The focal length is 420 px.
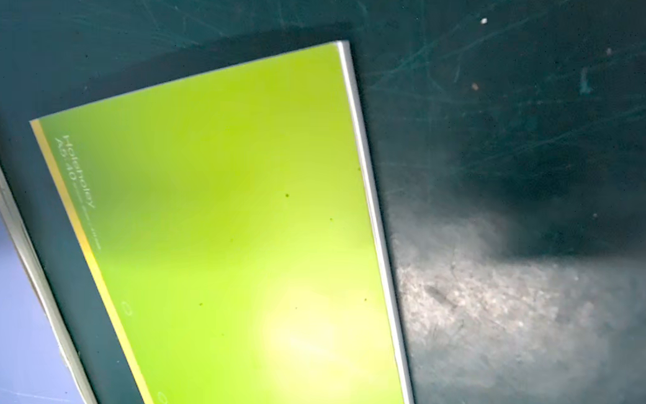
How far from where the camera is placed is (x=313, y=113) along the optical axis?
133mm

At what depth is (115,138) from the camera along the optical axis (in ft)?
0.57

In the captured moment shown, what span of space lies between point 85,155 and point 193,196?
5.4 centimetres

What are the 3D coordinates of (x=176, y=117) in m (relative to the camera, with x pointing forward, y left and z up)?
(0.157, 0.050, 0.027)

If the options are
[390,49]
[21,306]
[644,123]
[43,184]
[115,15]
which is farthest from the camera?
[21,306]

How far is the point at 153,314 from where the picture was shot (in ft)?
0.64

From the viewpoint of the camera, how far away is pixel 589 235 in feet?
0.35

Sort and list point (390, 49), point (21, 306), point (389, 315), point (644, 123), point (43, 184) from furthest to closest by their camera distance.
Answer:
point (21, 306) > point (43, 184) > point (389, 315) > point (390, 49) > point (644, 123)

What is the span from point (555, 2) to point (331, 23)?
0.06 meters

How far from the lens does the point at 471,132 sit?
11.5 centimetres

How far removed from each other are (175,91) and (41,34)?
0.230ft

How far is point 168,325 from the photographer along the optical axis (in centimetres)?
19.4

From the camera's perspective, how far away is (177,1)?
14.9cm

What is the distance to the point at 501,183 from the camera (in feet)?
0.37

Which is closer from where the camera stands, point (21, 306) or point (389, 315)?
point (389, 315)

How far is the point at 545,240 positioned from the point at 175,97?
0.420 ft

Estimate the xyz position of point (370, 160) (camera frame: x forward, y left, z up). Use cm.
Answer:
(13.1, -1.6, 1.2)

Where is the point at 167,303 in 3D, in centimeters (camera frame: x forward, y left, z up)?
(18.9, 6.7, -4.3)

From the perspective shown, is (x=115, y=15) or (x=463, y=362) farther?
(x=115, y=15)

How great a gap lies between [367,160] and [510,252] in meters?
0.05

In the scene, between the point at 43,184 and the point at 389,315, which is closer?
the point at 389,315

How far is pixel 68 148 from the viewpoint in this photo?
0.617 ft

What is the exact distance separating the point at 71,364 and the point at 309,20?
0.23 m
